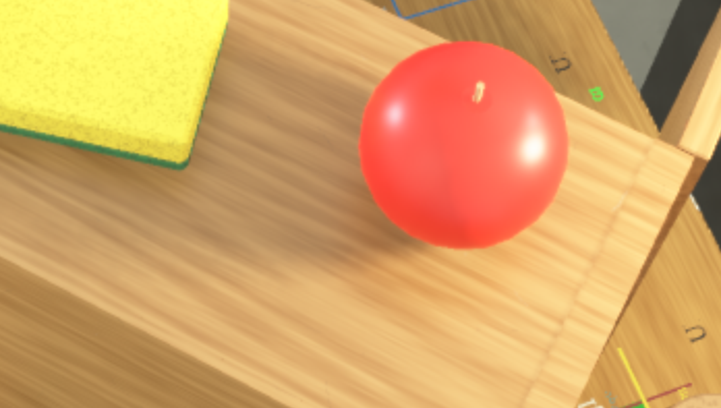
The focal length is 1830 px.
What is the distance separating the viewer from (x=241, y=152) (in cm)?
70.4

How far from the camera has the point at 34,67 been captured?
0.685 metres

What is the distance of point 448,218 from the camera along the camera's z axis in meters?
0.647

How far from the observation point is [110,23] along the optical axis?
2.284 ft
